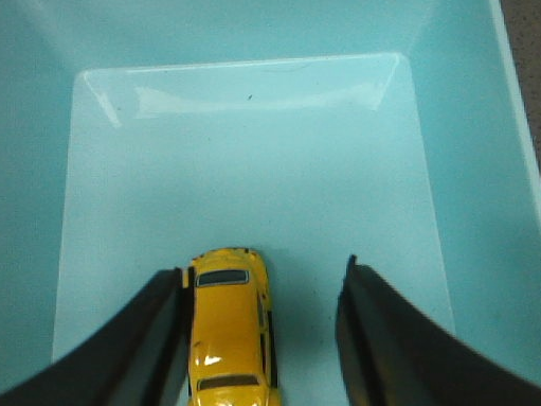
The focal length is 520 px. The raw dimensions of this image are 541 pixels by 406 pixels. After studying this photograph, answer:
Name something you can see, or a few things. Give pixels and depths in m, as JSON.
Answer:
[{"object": "yellow beetle", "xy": [233, 356], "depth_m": 0.247}, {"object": "blue box", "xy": [240, 161], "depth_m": 0.315}]

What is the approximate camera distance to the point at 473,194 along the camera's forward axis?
25.8cm

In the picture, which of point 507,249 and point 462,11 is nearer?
point 507,249

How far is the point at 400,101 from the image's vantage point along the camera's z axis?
32.6 centimetres

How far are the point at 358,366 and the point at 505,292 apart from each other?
0.511 feet

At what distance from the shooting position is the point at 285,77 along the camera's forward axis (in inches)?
13.02

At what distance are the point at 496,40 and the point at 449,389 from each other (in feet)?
0.649

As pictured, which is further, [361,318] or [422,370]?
[361,318]

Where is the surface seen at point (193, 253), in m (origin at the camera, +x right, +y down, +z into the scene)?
(-0.045, 0.029, 0.300)

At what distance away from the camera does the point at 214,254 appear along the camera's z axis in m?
0.279

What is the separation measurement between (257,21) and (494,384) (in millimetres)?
260

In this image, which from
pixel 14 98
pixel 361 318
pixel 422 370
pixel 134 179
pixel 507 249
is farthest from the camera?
pixel 134 179

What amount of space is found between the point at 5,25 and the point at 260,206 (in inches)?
6.41

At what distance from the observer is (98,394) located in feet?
0.228

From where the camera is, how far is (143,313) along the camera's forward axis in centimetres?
9.5

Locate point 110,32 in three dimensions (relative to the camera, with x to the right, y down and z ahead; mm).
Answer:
(-92, -99, 296)

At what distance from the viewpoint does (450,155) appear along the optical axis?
281 millimetres

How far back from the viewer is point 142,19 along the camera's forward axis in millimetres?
288
